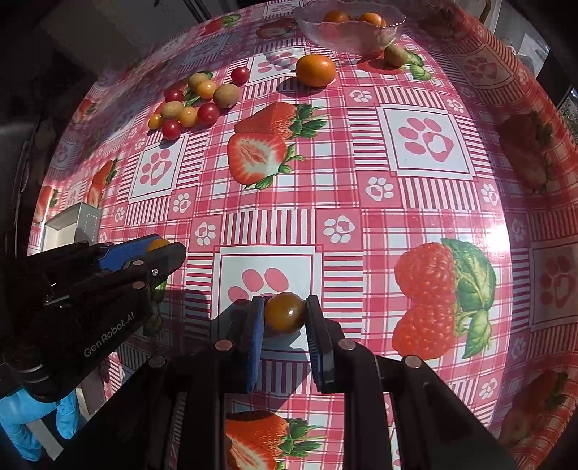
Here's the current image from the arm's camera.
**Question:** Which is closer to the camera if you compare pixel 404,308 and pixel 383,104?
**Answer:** pixel 404,308

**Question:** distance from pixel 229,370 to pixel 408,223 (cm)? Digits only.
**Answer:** 13.3

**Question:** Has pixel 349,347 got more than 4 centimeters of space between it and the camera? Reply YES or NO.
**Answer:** YES

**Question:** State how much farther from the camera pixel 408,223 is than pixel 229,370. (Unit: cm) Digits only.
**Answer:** 5.8

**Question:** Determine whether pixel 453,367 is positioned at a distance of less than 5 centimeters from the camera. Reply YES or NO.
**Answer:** NO

